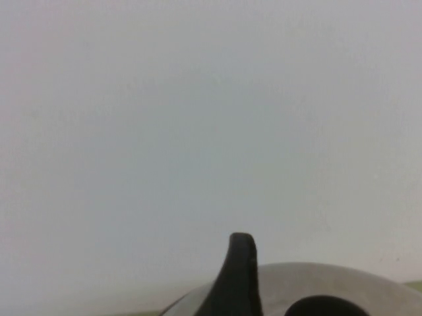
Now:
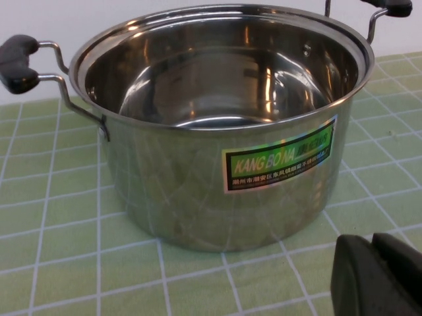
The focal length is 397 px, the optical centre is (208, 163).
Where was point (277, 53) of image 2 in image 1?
out of view
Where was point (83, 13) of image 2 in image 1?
[120, 249]
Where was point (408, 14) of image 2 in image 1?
out of view
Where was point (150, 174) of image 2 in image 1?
out of view
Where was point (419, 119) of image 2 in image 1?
out of view
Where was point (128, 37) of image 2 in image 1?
out of view
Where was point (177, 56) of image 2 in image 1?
out of view
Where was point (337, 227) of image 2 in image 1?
out of view
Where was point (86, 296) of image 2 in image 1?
out of view
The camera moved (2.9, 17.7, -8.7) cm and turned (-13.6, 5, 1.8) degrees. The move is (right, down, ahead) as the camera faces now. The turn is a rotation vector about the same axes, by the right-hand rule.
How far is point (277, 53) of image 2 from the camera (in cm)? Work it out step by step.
In image 1: out of view, so can't triangulate
Depth by eye ~ 40.8 cm
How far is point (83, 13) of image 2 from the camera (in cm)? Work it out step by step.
In image 1: (120, 249)
Lens distortion: small
Without the rotation = (120, 249) rotated by (13.6, -5, -1.8) degrees = (87, 158)
Parallax in y = 158 - 13 = 145 px
Pixels from centre = 158 - 163 = -5 px
Depth = (focal length * move down - pixels from centre * move ahead) / parallax = (397 * 17.7 - (-5) * (-8.7)) / 145 = (7026.9 - 43.5) / 145 = 6983.4 / 145 = 48.2 cm
